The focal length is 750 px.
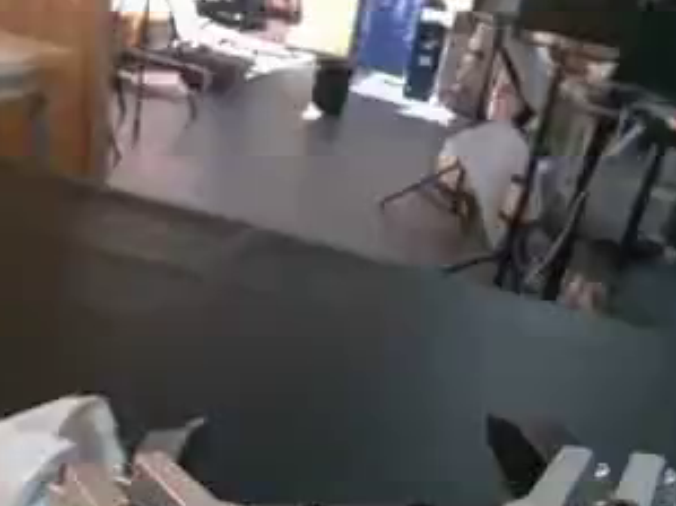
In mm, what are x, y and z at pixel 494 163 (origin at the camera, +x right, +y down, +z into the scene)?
(667, -381, 3235)

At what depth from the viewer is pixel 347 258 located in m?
0.567

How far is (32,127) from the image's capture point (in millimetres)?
1207

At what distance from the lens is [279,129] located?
4.614m

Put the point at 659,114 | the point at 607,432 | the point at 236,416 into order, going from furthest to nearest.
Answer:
the point at 659,114 → the point at 607,432 → the point at 236,416

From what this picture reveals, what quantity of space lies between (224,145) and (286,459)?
12.440 ft

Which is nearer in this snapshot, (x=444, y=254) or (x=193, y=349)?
(x=193, y=349)

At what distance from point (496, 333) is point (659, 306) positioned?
2.745 m

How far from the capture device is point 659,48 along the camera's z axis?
10.712ft

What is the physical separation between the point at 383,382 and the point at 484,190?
281.7cm

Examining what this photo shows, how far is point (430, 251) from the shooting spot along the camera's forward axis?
120.76 inches

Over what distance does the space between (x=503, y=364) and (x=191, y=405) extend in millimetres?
201

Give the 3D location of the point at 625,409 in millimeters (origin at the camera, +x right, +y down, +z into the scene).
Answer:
(168, 92, 441)

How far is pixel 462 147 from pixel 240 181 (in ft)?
3.350

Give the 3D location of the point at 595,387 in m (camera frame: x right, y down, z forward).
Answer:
(0.157, 0.082, 0.458)

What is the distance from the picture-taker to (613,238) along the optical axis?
367.8 centimetres

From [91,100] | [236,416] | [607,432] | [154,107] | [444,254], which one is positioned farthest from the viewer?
[154,107]

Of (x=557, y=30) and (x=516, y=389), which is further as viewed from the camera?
(x=557, y=30)

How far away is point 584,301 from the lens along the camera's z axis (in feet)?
8.723

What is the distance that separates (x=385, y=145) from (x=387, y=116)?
1.034 m

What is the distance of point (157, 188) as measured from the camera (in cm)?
317.1

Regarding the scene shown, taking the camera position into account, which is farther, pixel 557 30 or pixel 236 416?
pixel 557 30

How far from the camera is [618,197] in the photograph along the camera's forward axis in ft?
12.694
